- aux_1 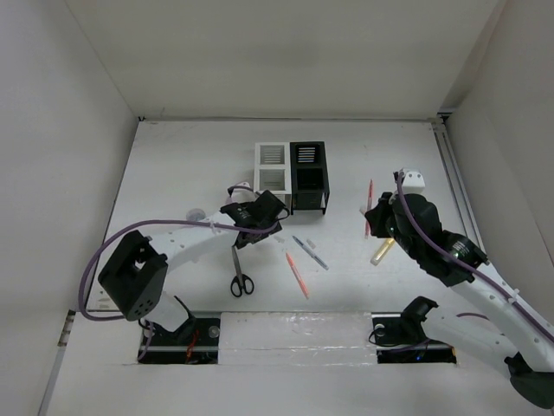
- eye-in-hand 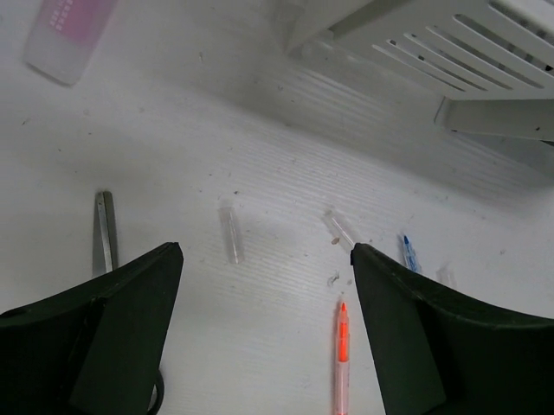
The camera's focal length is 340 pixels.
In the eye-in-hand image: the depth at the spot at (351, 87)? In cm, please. 19.0 centimeters.
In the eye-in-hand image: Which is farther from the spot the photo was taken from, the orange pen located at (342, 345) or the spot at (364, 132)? The orange pen located at (342, 345).
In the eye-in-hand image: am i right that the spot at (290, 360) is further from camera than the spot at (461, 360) Yes.
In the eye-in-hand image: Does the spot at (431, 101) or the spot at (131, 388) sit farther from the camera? The spot at (431, 101).
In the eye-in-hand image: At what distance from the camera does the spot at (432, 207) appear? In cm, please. 22.2 centimeters.
